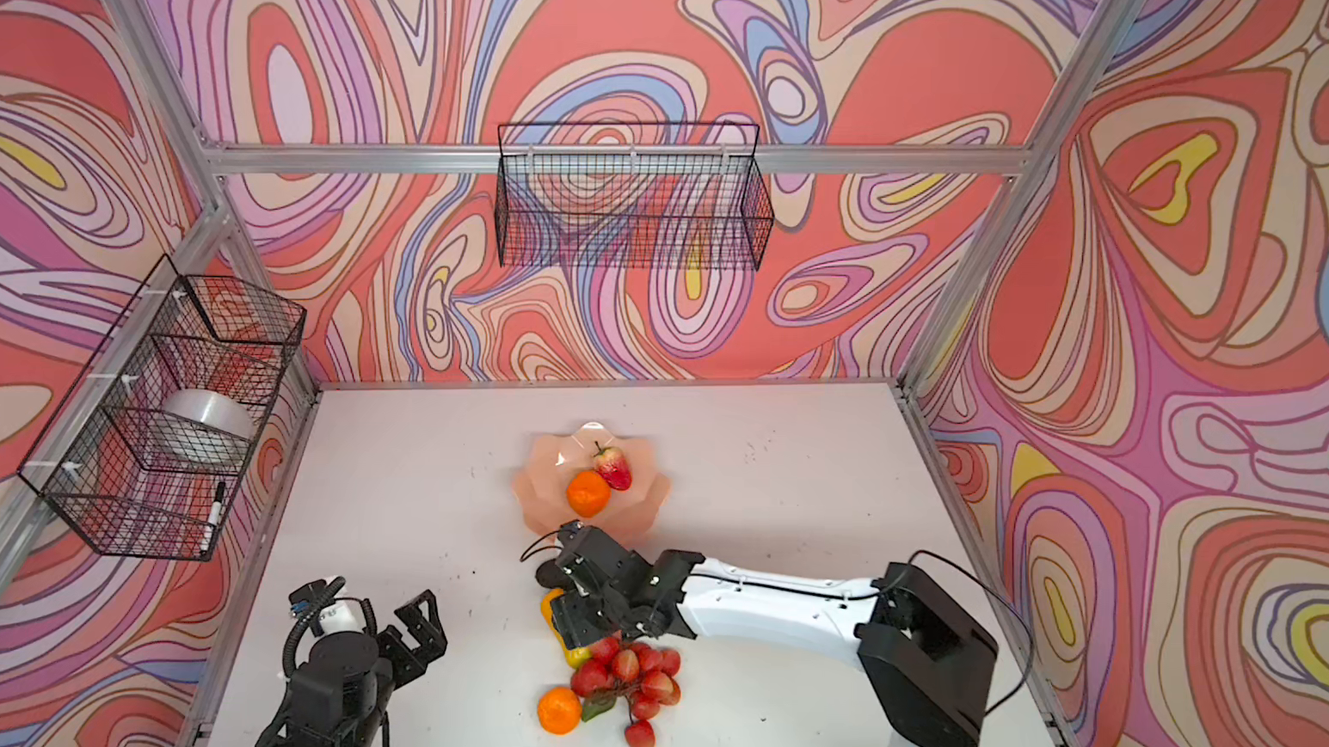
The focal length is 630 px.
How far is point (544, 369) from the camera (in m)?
1.25
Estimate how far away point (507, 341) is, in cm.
121.2
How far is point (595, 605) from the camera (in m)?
0.75
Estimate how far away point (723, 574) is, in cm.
59.5
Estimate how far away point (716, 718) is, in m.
0.84
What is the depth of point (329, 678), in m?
0.52
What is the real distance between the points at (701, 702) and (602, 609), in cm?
24.1
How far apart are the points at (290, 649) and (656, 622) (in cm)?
32.9
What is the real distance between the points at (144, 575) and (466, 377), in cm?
64.1
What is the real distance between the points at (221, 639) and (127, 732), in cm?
19.4
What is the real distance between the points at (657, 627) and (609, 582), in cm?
7.3
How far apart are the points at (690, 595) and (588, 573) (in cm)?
12.8
